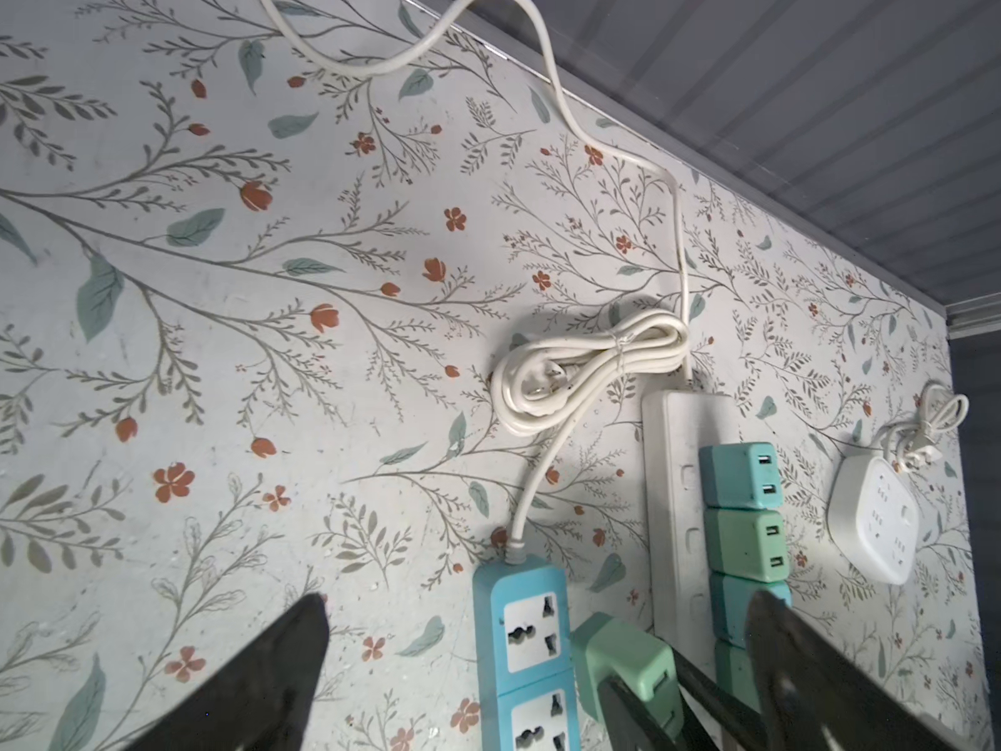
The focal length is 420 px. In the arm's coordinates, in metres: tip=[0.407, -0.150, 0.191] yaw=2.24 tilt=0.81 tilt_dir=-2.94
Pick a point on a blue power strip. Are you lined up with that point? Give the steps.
Blue power strip: pixel (523, 637)
Going straight down, the gripper lands at: (401, 538)
Gap right in the picture ≈ 0.064 m
Gap up in the picture ≈ -0.051 m
Picture right, in the arm's axes = (cos(yaw), sin(yaw)) = (cos(2.24), sin(2.24)) = (-0.620, 0.784)
Picture up, in the arm's axes = (-sin(yaw), cos(yaw)) = (-0.784, -0.620)
Move = gap right × picture right + gap up × picture up = 0.064 × (-0.620, 0.784) + (-0.051) × (-0.784, -0.620) = (0.000, 0.082) m
Goal = tip + move = (0.407, -0.150) + (0.000, 0.082) = (0.407, -0.068) m
Distance to move = √(0.000² + 0.082²) = 0.082 m
Lined up (within 0.02 m)? 0.082 ≥ 0.02, so no
